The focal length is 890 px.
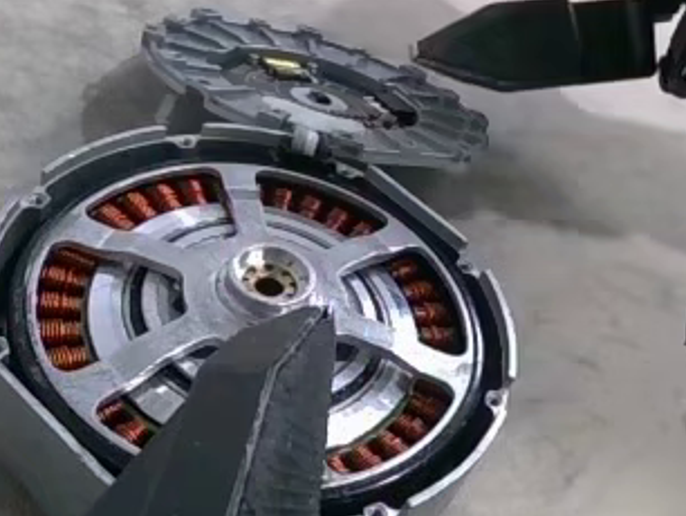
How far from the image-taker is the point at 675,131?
0.291 meters

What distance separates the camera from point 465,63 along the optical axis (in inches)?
9.44

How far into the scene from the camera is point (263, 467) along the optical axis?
75 millimetres

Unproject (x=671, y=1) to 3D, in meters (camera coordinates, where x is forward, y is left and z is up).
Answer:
(0.230, -0.089, 0.070)

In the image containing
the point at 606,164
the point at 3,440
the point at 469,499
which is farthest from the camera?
the point at 606,164

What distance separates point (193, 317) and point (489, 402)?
5.1cm

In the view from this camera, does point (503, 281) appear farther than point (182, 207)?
Yes

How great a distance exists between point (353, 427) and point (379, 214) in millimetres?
51

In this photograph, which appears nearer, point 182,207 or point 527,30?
point 182,207

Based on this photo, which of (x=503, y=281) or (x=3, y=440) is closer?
(x=3, y=440)

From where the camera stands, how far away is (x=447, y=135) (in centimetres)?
21.1

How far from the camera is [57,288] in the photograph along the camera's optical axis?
0.480 ft

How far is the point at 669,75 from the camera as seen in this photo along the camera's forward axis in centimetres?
23.9

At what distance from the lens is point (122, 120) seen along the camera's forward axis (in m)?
0.217

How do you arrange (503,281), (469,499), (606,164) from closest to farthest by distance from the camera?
(469,499), (503,281), (606,164)

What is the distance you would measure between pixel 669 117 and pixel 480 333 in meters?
0.174

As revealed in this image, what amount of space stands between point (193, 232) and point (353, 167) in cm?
3.9

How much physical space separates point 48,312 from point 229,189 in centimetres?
4.3

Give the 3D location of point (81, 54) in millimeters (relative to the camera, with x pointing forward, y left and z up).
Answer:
(230, 66, 52)

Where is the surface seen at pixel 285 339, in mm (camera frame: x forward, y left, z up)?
(111, 7, -10)

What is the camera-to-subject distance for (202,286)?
0.148m

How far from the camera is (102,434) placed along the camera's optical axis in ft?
0.406

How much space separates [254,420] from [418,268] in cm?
9.7
